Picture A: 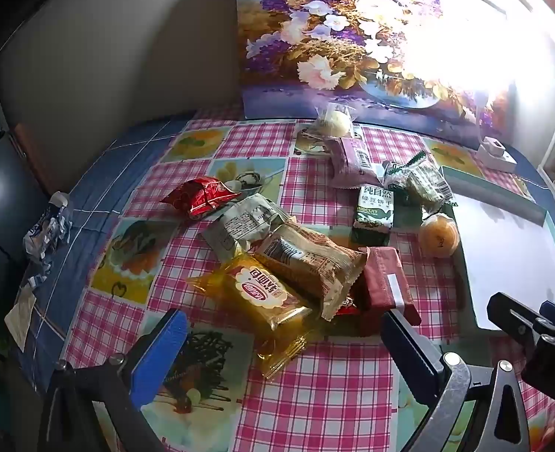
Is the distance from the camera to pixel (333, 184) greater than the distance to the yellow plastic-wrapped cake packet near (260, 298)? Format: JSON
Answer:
{"estimate": true}
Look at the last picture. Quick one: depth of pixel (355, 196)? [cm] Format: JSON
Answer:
{"estimate_cm": 27.2}
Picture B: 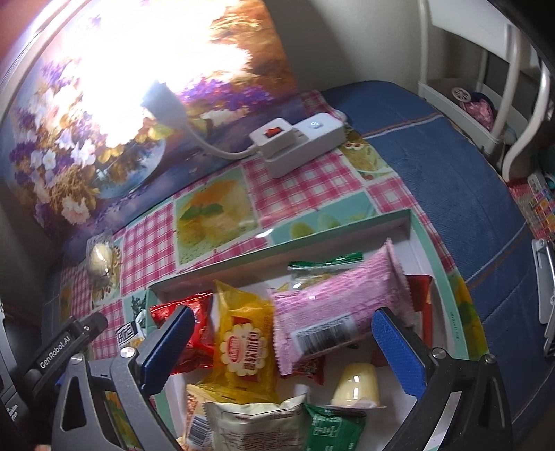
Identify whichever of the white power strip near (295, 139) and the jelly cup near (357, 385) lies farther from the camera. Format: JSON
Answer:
{"estimate": "white power strip"}
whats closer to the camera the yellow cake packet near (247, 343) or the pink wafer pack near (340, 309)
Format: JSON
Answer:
{"estimate": "pink wafer pack"}
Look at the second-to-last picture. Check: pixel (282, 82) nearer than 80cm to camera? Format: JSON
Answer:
{"estimate": true}
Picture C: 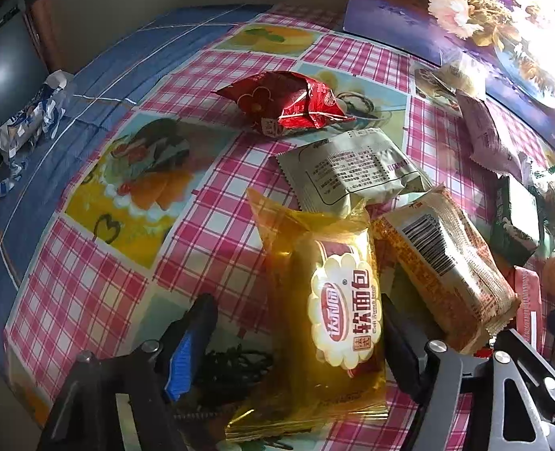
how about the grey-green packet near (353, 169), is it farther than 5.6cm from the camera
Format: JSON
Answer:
{"estimate": true}
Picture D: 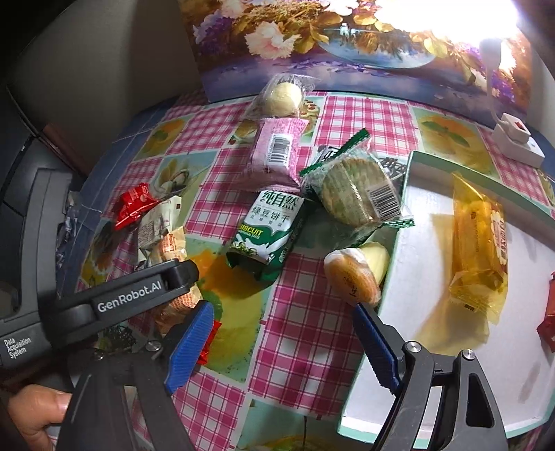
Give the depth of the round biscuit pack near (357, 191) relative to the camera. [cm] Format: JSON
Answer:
{"estimate_cm": 13.4}
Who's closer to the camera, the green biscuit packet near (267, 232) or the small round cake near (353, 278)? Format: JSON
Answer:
{"estimate": "small round cake"}
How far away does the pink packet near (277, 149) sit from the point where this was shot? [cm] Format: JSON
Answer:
{"estimate_cm": 18.3}
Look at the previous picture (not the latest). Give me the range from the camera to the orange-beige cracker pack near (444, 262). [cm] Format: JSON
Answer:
{"estimate_cm": 9.5}
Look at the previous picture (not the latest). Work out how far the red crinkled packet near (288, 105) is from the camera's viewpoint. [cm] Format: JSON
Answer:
{"estimate_cm": 13.1}
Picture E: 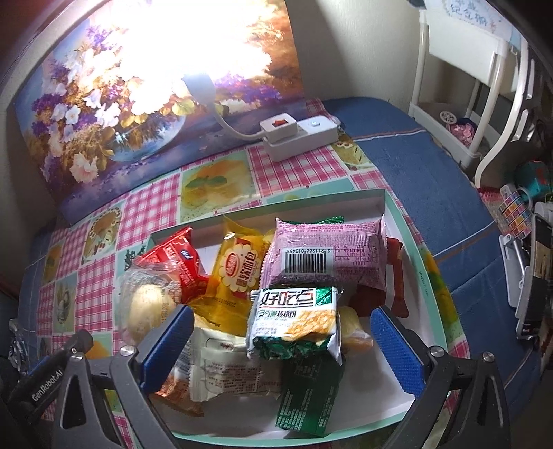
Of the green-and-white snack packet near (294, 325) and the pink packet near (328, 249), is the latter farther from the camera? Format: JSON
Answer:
{"estimate": true}
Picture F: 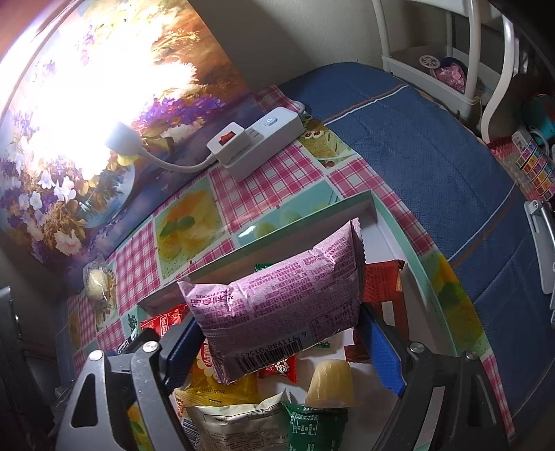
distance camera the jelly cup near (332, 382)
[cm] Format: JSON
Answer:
{"estimate_cm": 12.3}
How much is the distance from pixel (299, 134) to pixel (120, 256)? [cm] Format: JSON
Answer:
{"estimate_cm": 36.3}
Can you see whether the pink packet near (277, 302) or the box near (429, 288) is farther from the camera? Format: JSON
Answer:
{"estimate": "box"}
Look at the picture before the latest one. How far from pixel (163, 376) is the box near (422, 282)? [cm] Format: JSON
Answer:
{"estimate_cm": 21.3}
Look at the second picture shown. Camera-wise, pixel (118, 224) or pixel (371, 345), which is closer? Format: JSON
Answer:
{"estimate": "pixel (371, 345)"}
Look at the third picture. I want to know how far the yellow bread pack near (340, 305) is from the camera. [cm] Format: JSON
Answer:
{"estimate_cm": 8.1}
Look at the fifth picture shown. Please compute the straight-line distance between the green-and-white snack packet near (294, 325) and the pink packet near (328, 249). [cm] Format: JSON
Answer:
{"estimate_cm": 6.2}
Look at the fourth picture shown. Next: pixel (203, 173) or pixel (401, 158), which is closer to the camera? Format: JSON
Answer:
{"estimate": "pixel (401, 158)"}
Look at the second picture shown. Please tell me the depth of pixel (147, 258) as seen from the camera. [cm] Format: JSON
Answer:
{"estimate_cm": 26.7}
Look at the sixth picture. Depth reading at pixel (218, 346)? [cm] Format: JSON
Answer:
{"estimate_cm": 8.3}
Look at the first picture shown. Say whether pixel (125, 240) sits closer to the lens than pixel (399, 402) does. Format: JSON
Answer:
{"estimate": false}
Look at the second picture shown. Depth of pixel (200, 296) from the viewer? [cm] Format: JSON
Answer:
{"estimate_cm": 20.8}
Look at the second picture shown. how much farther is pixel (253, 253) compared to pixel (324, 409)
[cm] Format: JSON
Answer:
{"estimate_cm": 6.1}
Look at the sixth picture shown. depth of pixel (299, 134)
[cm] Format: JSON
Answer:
{"estimate_cm": 25.2}
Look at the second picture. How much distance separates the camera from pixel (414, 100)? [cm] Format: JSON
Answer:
{"estimate_cm": 26.7}
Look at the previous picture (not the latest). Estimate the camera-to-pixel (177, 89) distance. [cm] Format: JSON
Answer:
{"estimate_cm": 23.7}
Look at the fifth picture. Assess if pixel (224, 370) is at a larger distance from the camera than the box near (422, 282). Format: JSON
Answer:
{"estimate": false}
